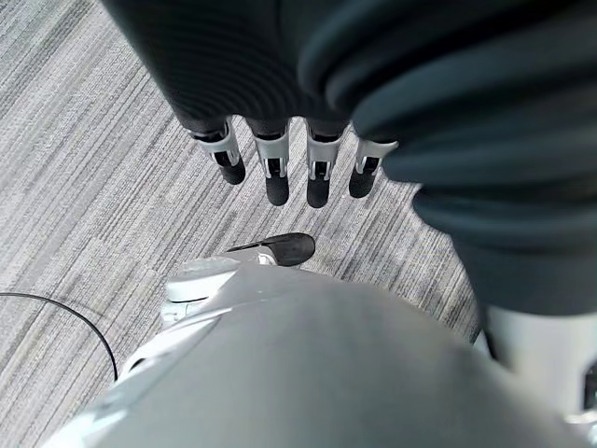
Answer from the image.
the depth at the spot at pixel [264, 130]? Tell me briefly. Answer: Around 116 mm.
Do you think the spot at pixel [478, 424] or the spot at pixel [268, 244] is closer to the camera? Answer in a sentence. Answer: The spot at pixel [478, 424] is the nearer one.
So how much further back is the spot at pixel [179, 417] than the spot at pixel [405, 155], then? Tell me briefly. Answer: Estimated 26 mm.
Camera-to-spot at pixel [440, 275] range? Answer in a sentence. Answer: It's about 528 mm away.
